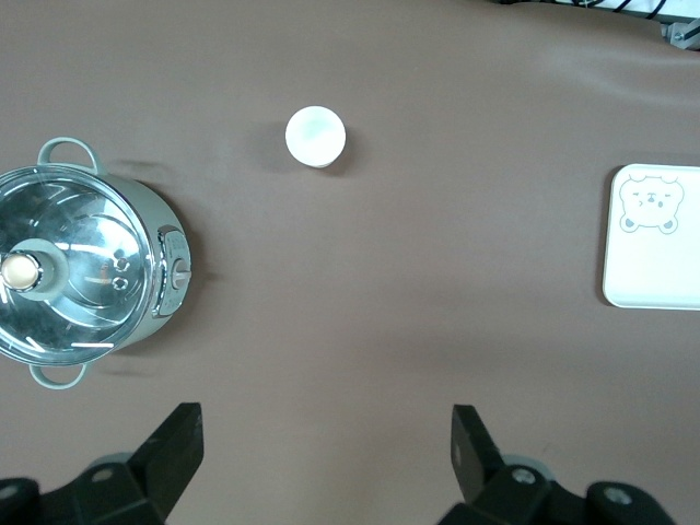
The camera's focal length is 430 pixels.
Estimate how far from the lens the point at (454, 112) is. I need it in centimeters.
63.3 cm

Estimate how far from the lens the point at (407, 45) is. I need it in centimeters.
62.4 cm

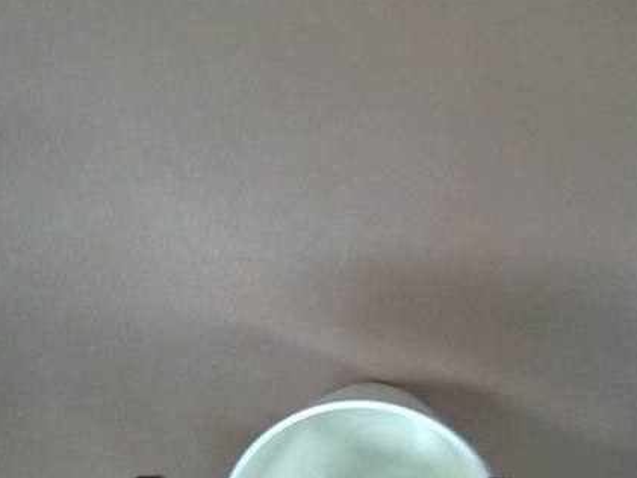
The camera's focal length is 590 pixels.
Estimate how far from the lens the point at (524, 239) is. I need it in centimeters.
22.3 cm

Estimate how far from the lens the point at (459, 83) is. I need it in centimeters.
23.0 cm

